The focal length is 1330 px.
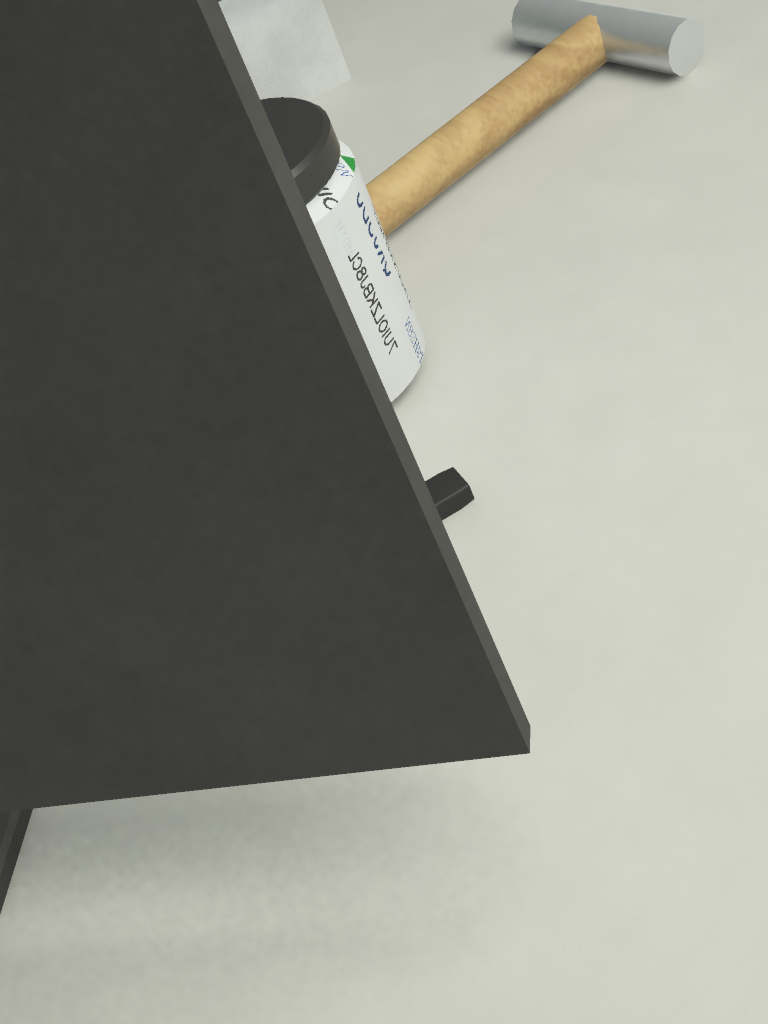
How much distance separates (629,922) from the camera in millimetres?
360

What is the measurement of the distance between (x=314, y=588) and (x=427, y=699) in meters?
0.04

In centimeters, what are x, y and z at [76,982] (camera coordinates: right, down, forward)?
(-9.4, 14.3, 40.4)

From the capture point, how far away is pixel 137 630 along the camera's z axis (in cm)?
29.9

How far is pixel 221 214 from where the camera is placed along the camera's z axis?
0.712ft

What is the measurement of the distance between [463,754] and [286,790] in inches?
4.76

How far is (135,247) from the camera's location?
223 mm

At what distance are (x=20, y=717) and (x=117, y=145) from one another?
169mm

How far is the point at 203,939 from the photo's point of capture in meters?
0.40

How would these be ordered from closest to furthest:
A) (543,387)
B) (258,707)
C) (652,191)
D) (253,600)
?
(253,600), (258,707), (543,387), (652,191)

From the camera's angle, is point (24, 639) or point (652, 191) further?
point (652, 191)

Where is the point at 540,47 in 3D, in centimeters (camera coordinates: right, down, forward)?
(8.4, -25.0, 71.5)

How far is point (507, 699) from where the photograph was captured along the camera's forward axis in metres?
0.31

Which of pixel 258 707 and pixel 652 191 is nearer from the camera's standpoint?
pixel 258 707

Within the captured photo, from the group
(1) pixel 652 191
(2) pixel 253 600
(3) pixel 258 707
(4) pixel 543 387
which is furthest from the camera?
(1) pixel 652 191

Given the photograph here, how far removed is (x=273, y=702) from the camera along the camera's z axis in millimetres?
315

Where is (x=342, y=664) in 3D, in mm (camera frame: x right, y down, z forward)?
(-9, 35, 302)

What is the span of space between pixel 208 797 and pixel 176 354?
0.767 ft

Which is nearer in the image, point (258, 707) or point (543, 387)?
point (258, 707)

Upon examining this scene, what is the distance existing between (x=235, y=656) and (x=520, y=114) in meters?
0.43

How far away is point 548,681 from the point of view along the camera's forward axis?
425 millimetres

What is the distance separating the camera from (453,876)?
1.271 feet

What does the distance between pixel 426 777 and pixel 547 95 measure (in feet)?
1.26
